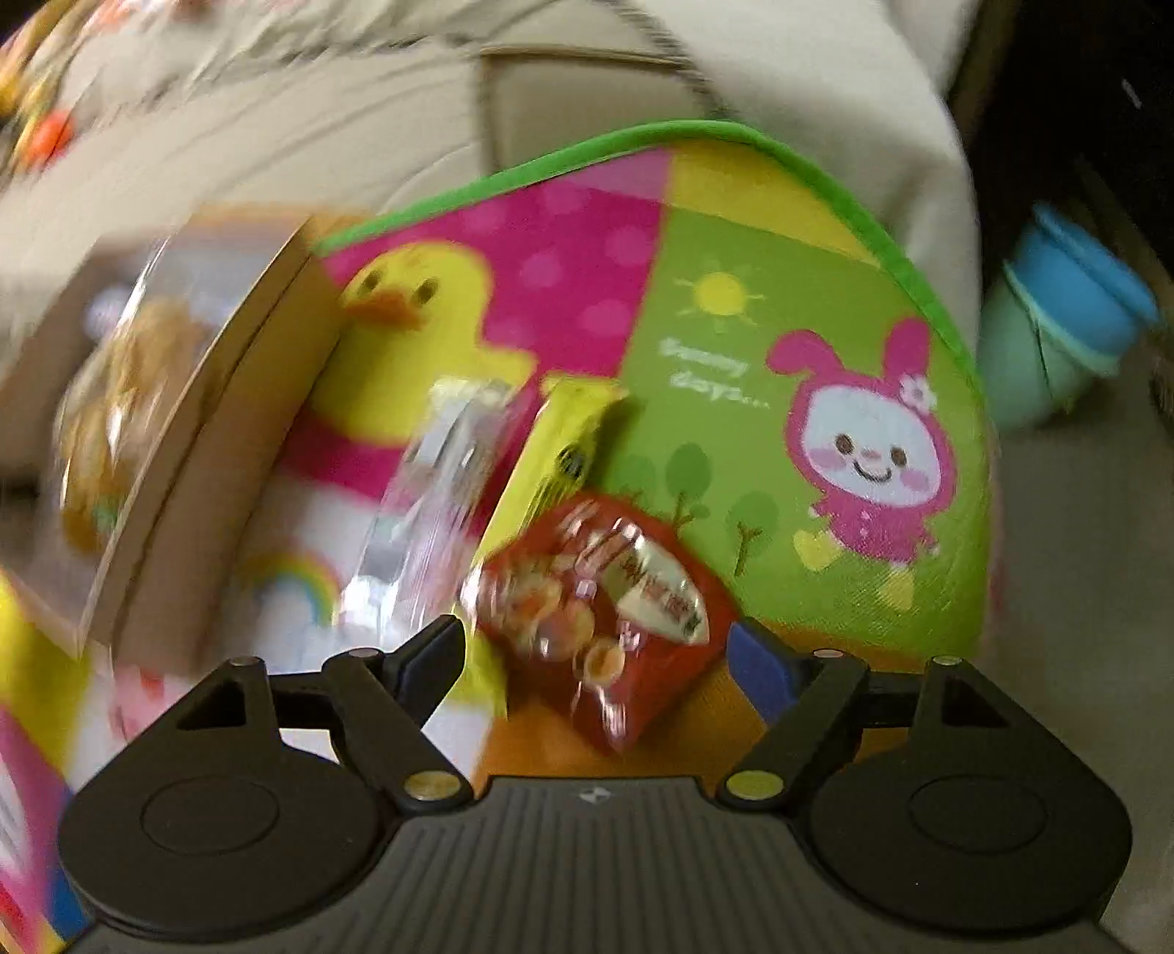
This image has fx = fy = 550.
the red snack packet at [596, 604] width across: 7.0cm
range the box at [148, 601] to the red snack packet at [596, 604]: 16.0cm
